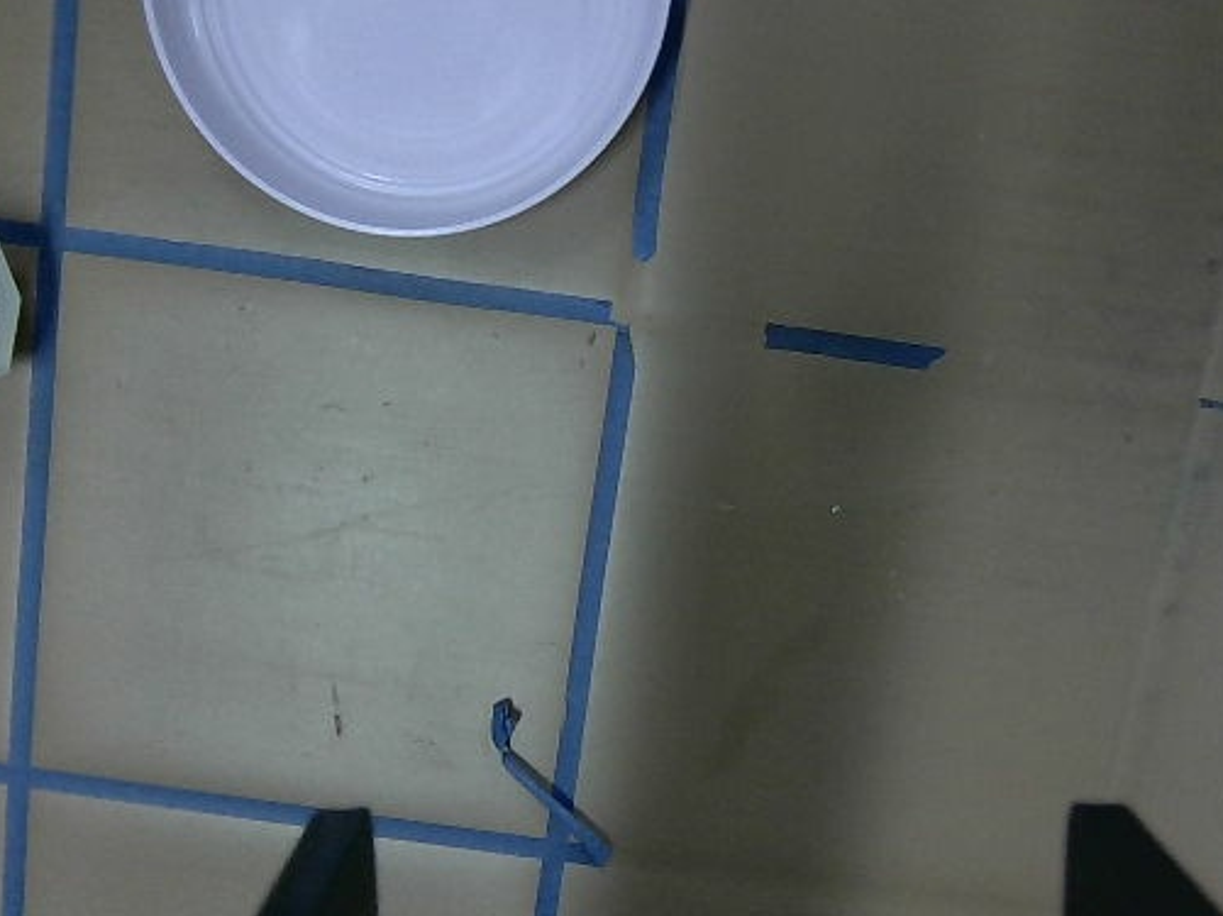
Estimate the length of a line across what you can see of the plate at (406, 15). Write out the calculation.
True size ≈ 19.4 cm
Edge pixels: (150, 28), (662, 28)
Apparent size = 662 − 150 = 512 px
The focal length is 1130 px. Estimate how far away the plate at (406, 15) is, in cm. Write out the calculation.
Depth = focal length × true size ÷ apparent size = 1130 × 19.4 ÷ 512 = 42.8 cm
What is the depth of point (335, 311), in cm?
46.8
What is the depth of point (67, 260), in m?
0.466
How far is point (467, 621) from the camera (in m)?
0.488
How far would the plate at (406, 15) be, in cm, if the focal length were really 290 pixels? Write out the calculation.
Depth = focal length × true size ÷ apparent size = 290 × 19.4 ÷ 512 = 11.0 cm
